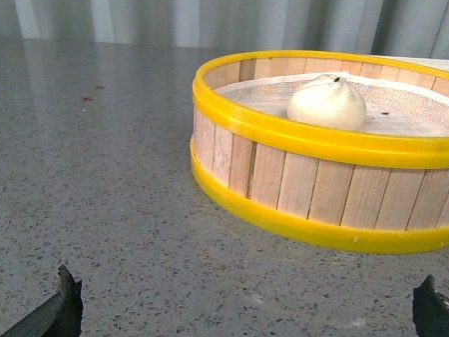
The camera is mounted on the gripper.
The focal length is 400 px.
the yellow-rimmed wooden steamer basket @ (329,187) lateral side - Right
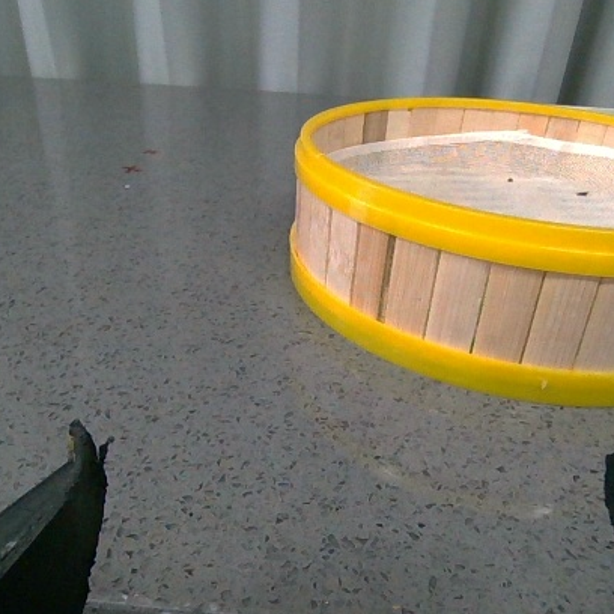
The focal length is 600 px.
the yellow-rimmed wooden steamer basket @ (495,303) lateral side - Right
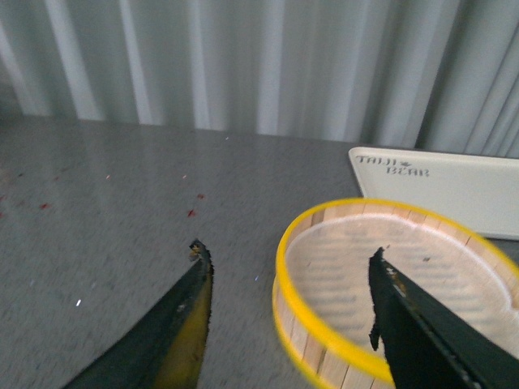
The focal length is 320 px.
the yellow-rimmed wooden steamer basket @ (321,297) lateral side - Right
